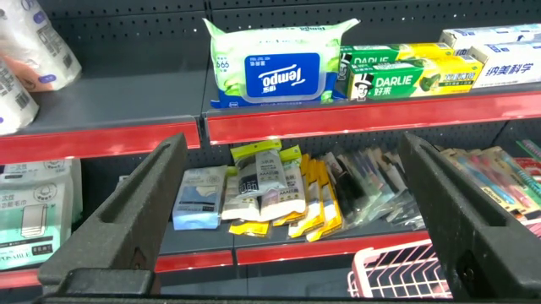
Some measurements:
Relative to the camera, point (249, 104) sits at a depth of 16.1 inches.
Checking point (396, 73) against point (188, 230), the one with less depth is point (396, 73).
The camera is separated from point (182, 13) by 22.4 inches.
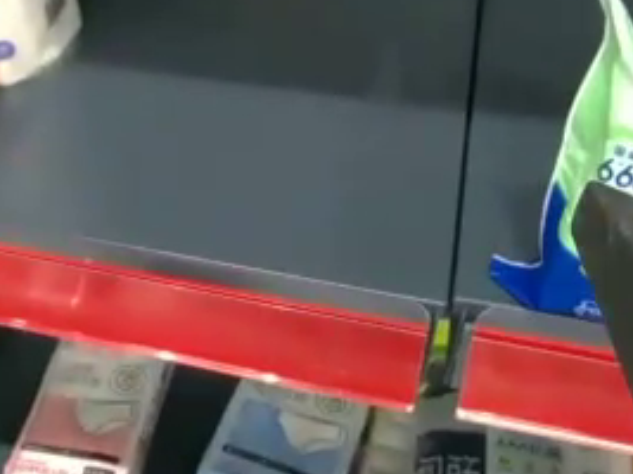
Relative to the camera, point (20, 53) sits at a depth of 16.4 inches.
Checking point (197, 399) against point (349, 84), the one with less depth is point (349, 84).
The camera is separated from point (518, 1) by 19.5 inches.
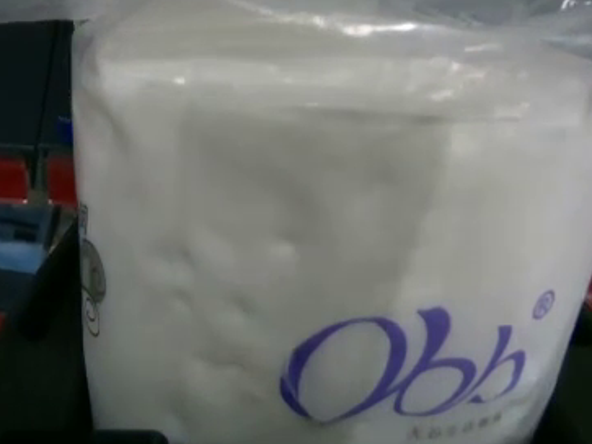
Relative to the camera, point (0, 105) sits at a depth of 15.7 inches.
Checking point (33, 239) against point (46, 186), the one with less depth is point (46, 186).
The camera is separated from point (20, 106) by 15.9 inches.
